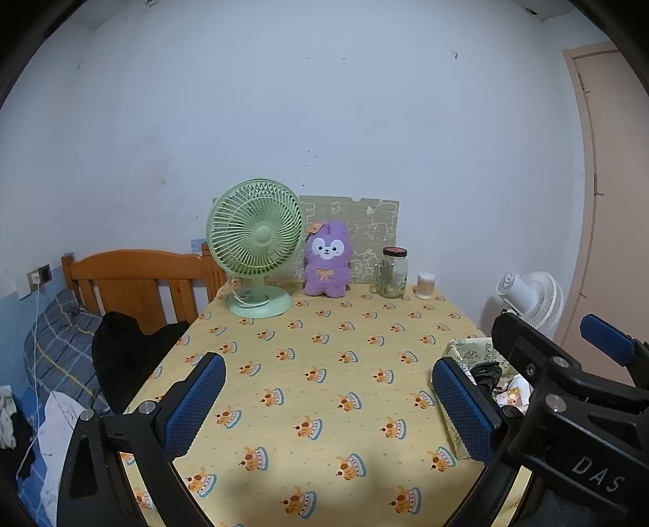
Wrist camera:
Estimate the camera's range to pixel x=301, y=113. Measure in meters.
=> 0.626 m
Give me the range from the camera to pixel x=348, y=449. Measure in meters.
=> 0.264 m
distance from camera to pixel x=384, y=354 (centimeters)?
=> 46.0 cm
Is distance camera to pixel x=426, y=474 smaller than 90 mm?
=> no
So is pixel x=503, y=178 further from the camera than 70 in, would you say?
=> no
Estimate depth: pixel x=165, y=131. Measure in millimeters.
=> 603 mm
